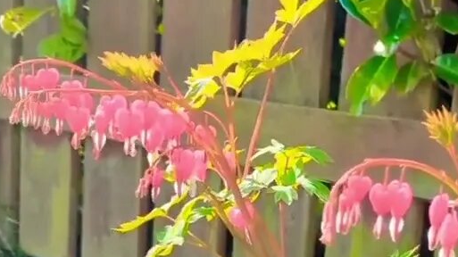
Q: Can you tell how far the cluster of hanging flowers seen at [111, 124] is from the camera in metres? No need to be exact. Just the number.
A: 1.07
